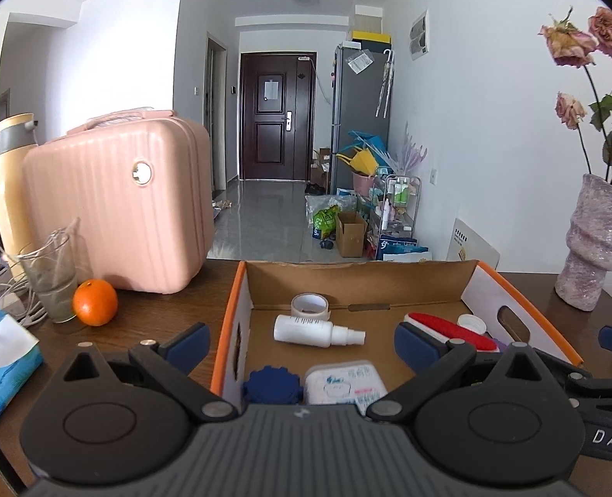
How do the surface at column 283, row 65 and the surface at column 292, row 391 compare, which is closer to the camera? the surface at column 292, row 391
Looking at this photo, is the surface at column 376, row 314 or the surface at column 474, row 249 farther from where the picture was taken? the surface at column 474, row 249
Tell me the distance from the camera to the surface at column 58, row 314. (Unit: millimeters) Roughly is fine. 282 mm
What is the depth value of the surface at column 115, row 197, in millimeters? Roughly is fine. 296 mm
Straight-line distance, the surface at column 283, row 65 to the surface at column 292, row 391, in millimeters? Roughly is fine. 4666 mm
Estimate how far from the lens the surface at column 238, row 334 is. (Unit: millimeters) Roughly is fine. 265 mm
